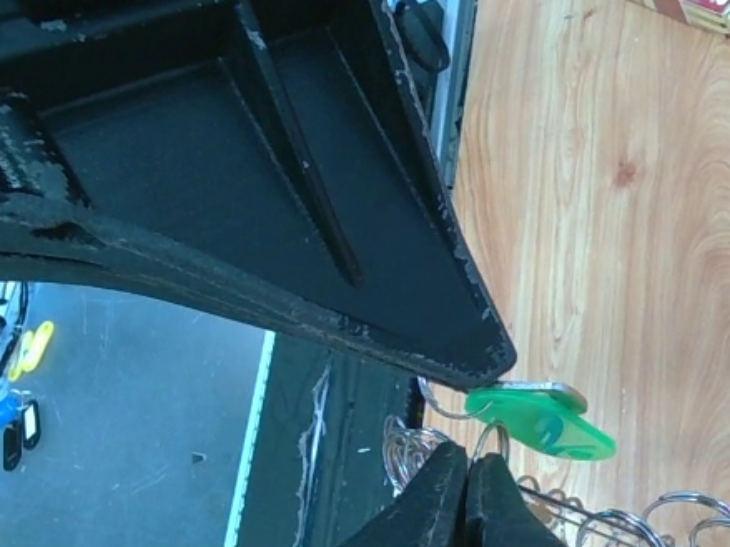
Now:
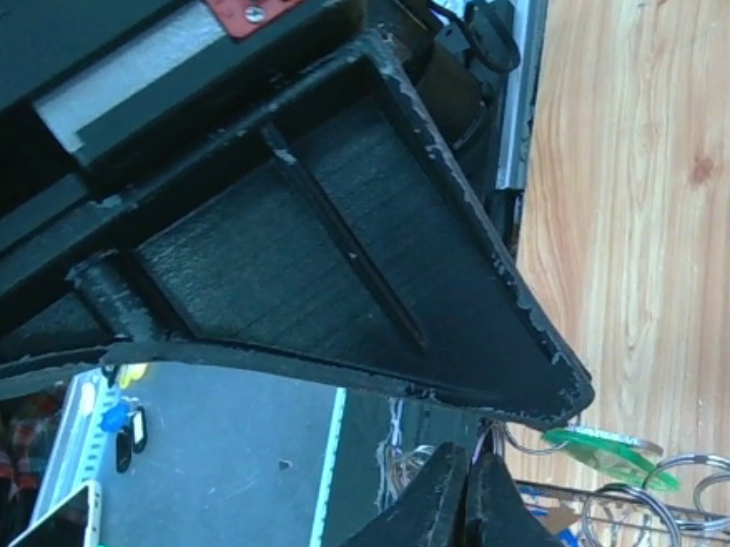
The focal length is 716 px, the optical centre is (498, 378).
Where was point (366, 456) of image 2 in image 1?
[288, 447]
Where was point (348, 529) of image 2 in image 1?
[267, 521]
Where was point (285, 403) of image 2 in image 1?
[199, 394]
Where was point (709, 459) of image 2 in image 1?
[632, 444]
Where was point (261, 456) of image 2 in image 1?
[172, 449]
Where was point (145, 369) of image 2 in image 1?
[39, 360]
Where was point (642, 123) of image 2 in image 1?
[569, 128]
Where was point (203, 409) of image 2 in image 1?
[106, 402]
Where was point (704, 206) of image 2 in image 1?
[627, 208]
